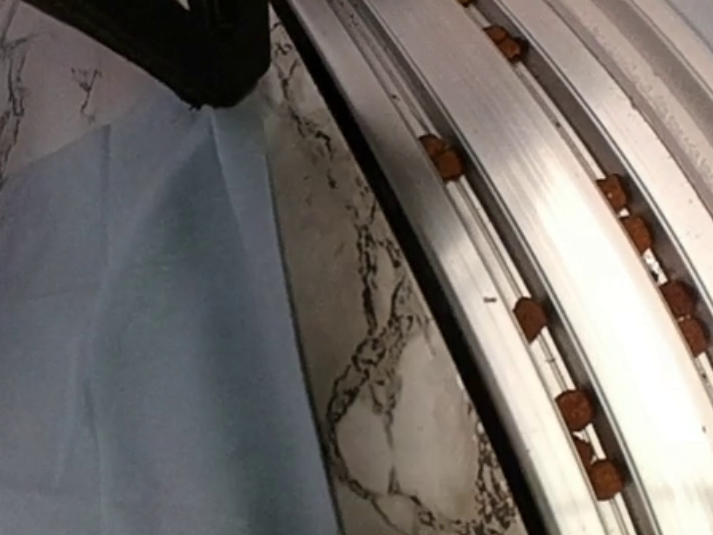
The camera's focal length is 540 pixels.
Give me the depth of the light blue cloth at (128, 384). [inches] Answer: 4.6 inches.
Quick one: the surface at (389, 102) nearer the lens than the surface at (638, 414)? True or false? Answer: False.
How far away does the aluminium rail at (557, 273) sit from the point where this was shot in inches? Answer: 4.1 inches.
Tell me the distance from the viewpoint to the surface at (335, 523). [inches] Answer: 3.7 inches.
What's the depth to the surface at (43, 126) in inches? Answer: 6.2 inches.
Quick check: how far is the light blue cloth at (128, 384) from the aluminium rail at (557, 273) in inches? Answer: 3.9 inches.
